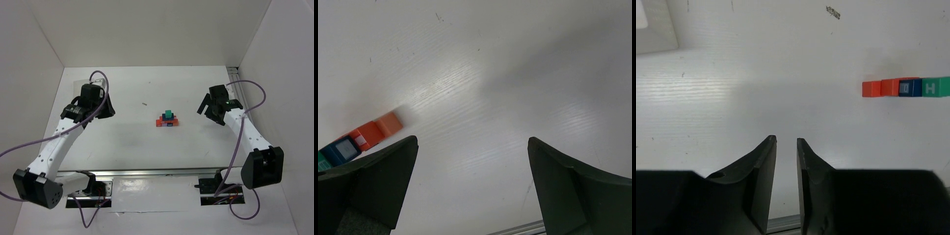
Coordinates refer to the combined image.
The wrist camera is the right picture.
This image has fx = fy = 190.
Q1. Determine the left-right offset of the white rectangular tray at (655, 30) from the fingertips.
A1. Left 14.9 centimeters.

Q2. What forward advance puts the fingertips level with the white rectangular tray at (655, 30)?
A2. 13.1 centimeters.

